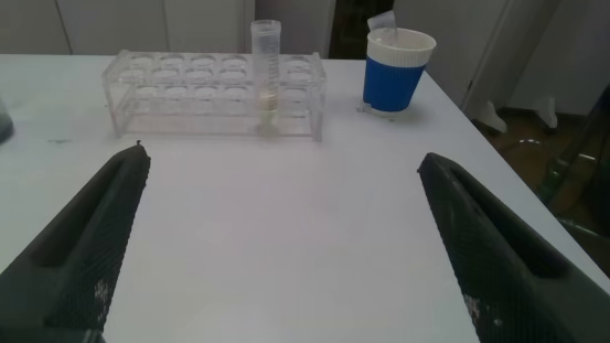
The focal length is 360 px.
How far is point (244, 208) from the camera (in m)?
0.328
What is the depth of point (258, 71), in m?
0.380
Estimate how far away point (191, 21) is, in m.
1.205
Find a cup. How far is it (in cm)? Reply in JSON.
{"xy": [400, 52], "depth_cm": 39.6}
